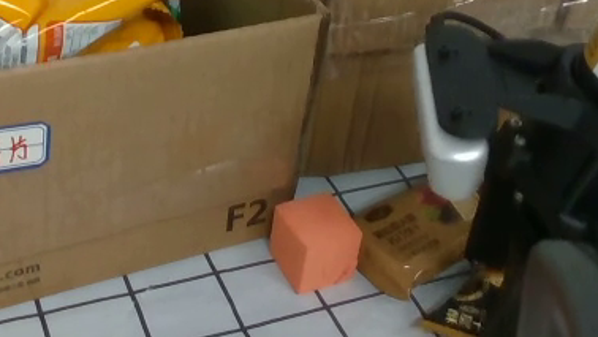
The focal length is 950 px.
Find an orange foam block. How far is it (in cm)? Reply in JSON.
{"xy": [314, 238], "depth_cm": 51.3}
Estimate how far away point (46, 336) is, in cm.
48.5
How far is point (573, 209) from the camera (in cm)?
43.0
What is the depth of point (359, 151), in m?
0.60
